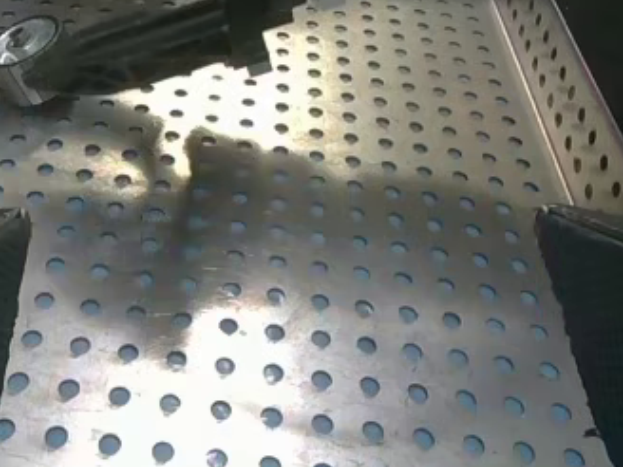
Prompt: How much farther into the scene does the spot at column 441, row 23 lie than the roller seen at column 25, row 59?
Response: About 11.7 centimeters.

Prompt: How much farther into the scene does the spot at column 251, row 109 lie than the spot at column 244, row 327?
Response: About 7.8 centimeters.

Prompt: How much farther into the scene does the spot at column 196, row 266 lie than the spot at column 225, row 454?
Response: About 4.2 centimeters.

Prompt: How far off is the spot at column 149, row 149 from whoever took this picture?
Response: About 28.8 centimeters.

